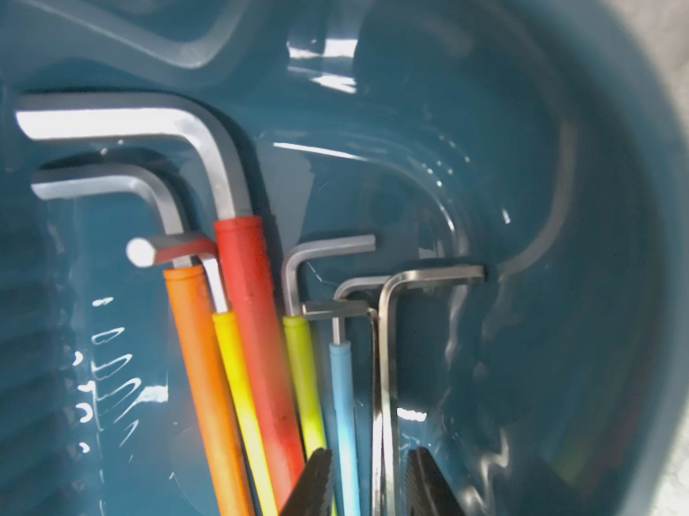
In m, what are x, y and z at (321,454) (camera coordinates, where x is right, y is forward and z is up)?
(-0.006, 0.081, -0.048)

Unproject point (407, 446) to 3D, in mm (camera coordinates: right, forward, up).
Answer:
(26, 128, -74)

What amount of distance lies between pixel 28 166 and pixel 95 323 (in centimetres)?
4.8

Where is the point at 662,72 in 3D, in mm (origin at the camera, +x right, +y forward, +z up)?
(91, 87, 50)

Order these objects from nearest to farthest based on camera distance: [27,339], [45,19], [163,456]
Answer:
1. [45,19]
2. [27,339]
3. [163,456]

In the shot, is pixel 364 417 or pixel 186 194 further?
pixel 364 417

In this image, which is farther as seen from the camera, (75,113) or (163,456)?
(163,456)

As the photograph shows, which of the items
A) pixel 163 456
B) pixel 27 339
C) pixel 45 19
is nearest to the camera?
pixel 45 19

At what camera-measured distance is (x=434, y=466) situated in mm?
78

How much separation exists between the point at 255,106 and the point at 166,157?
0.101 ft

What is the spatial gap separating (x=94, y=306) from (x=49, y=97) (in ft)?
0.19

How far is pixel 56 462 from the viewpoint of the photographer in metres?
0.12

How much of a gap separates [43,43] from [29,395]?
9.8cm

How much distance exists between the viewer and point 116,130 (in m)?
0.09

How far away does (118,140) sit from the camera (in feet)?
0.31

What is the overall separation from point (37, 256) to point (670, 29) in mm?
194

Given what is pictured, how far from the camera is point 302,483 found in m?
0.07

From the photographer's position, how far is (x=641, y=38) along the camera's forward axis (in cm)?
8.6

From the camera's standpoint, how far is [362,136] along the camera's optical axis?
0.300 feet

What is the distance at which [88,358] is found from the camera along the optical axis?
0.388 feet

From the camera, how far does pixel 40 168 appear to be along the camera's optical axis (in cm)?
10.2

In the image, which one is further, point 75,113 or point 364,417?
point 364,417

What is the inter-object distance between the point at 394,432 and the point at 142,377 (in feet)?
0.31
